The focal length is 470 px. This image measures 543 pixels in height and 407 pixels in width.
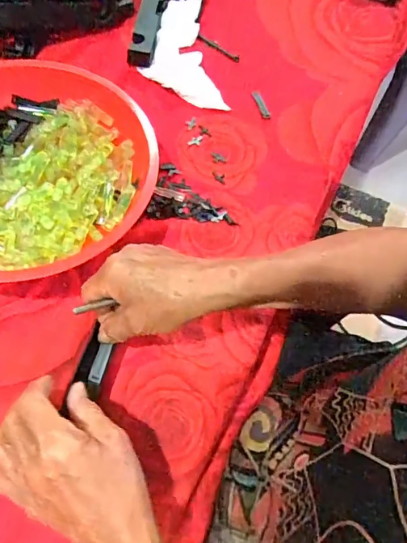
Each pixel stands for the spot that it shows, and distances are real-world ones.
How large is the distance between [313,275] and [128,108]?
0.253 meters

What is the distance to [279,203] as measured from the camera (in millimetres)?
514

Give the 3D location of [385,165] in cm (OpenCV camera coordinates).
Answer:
(45.7, -27.1, 120.2)

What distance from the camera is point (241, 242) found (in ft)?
1.601

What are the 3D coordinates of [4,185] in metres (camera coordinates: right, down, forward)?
(-0.196, -0.084, 0.437)

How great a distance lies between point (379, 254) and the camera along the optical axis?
366 millimetres

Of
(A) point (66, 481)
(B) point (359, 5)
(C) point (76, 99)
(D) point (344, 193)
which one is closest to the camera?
(A) point (66, 481)

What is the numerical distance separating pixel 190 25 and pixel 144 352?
1.457 ft

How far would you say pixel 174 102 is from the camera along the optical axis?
0.561 meters

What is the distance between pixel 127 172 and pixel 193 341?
0.177 meters

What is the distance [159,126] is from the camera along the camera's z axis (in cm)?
54.3

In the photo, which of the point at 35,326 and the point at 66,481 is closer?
the point at 66,481

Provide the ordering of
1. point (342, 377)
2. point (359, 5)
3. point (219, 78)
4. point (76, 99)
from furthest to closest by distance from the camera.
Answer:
point (359, 5), point (219, 78), point (76, 99), point (342, 377)

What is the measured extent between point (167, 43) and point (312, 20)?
229 millimetres

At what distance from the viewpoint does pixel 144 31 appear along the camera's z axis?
597 millimetres

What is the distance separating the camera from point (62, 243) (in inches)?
16.36

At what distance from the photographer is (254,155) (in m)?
0.533

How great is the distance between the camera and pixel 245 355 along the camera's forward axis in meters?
0.441

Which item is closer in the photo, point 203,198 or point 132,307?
point 132,307

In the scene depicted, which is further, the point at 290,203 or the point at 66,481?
the point at 290,203

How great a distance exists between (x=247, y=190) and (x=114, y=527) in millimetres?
349

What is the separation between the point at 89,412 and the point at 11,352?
0.110m

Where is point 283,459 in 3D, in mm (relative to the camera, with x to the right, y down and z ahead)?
(56, 134, 355)
